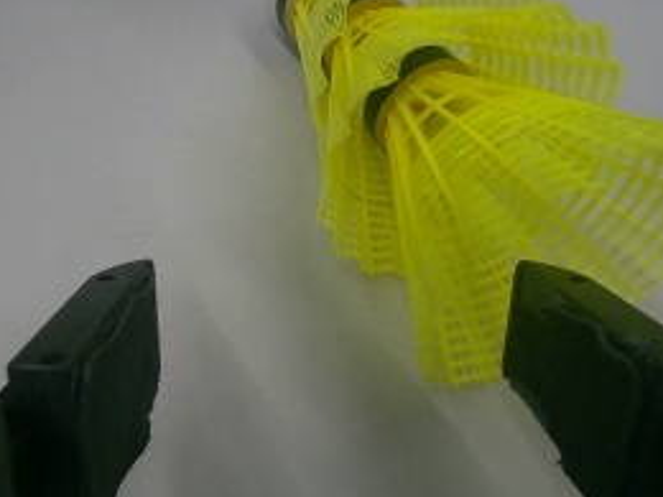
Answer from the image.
The depth of pixel (386, 485) is 11 cm.
Comparing pixel (276, 286) with pixel (656, 67), the nearer to the camera is pixel (276, 286).
The camera is separated from pixel (488, 207) by 11 cm.
The camera is separated from pixel (240, 337) by 12 cm.
